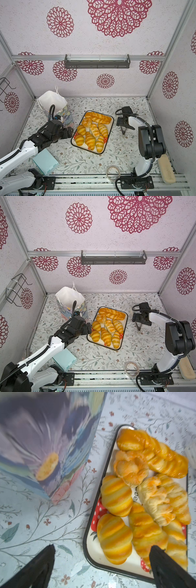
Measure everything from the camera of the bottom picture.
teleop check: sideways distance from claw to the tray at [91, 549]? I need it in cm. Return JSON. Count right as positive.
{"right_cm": -2}
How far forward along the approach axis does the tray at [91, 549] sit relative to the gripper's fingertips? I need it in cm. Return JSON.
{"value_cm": 8}
